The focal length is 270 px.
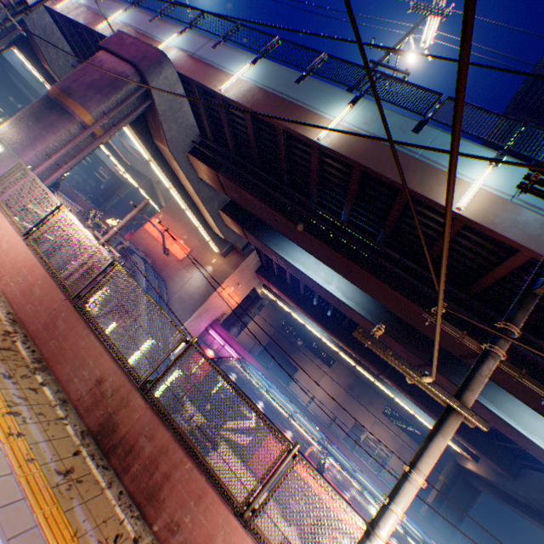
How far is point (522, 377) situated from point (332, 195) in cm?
935

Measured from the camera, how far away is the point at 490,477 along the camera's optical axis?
22.5m

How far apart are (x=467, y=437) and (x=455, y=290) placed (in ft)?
63.8

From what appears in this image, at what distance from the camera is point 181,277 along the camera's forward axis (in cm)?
2723

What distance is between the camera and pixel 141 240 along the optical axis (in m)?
29.8

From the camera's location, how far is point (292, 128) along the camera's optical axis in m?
9.91

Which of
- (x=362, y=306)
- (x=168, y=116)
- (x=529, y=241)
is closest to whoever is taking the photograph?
(x=529, y=241)

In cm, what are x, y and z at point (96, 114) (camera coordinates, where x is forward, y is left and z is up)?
(1134, 732, 657)

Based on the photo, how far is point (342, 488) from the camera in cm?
2211

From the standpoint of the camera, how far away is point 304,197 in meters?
12.8

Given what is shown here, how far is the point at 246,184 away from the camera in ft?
44.9

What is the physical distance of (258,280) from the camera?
32.4m

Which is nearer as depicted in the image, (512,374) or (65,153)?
(512,374)

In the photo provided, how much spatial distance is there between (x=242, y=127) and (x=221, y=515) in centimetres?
1344

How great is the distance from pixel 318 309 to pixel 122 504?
962 inches

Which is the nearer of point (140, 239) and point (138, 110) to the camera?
point (138, 110)

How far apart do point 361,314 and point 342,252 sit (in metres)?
5.79

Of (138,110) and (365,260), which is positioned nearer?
(365,260)

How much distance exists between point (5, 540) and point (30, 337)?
12.6 ft

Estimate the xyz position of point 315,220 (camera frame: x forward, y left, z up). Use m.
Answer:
(11.85, -1.91, 2.24)

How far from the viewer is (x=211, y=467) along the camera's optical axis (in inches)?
163

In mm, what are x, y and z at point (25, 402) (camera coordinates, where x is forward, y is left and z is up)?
(4211, 3810, -2020)

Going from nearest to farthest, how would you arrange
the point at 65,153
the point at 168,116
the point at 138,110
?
the point at 65,153
the point at 138,110
the point at 168,116
